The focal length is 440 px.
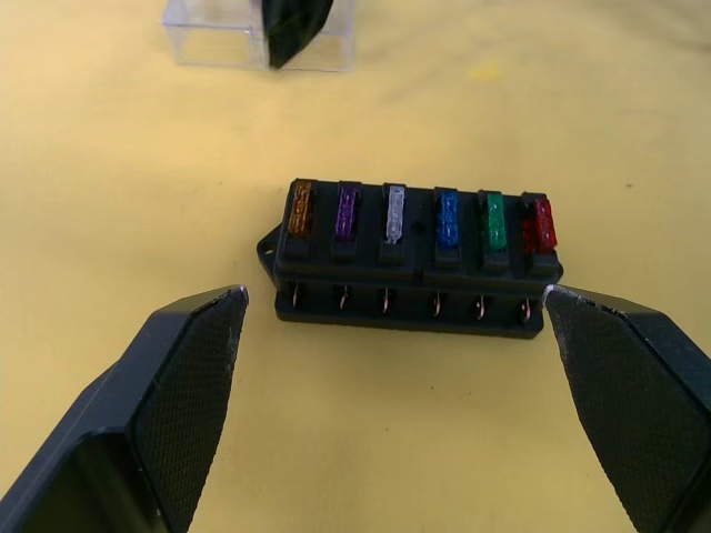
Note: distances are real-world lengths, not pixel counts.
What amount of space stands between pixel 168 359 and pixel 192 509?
0.027 meters

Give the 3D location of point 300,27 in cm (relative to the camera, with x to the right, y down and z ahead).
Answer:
(-2.6, -11.1, 20.8)

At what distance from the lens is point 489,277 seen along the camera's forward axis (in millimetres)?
133

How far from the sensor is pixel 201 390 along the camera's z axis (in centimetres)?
7.5

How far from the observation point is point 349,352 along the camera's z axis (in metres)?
0.149

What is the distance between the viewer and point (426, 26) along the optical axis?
24.3cm

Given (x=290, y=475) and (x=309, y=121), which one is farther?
(x=309, y=121)

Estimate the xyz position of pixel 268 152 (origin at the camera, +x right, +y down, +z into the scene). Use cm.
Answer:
(-3.8, -4.8, 19.2)

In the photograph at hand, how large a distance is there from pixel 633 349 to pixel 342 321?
93mm

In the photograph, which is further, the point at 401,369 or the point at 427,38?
the point at 427,38

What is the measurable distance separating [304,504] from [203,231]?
0.103m

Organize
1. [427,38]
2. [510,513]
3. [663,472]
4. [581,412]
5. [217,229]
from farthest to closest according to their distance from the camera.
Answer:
[427,38], [217,229], [510,513], [581,412], [663,472]

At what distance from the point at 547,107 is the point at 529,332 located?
4.83 inches

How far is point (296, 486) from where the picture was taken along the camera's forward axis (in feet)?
0.400

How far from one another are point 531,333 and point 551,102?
0.126 metres

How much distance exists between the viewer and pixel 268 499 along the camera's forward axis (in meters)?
0.118

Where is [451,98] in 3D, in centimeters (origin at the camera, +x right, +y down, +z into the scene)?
(4.7, -7.9, 21.3)

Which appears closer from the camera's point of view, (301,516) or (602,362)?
(602,362)

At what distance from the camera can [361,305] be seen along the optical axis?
0.147m

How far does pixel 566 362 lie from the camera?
9.4cm

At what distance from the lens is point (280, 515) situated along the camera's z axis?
0.383 feet

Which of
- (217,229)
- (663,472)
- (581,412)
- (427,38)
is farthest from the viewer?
(427,38)

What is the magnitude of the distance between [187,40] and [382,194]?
0.158 meters
